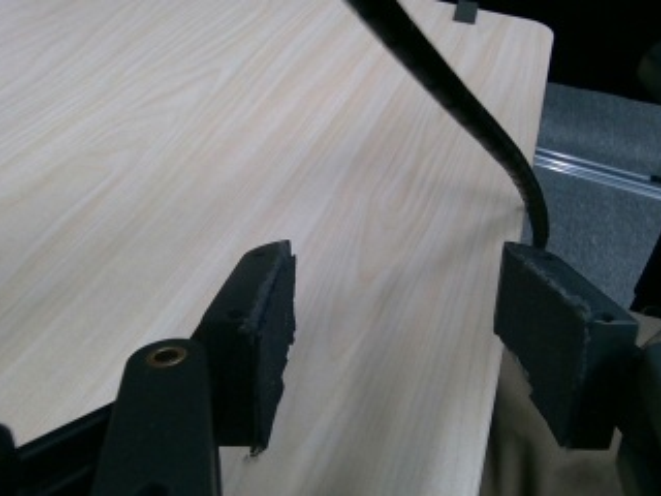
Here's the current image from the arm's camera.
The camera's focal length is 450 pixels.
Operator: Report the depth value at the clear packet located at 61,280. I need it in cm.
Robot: not in the image
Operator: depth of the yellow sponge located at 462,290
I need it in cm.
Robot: yellow sponge not visible
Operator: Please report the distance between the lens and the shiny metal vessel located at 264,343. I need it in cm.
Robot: no shiny metal vessel in this image
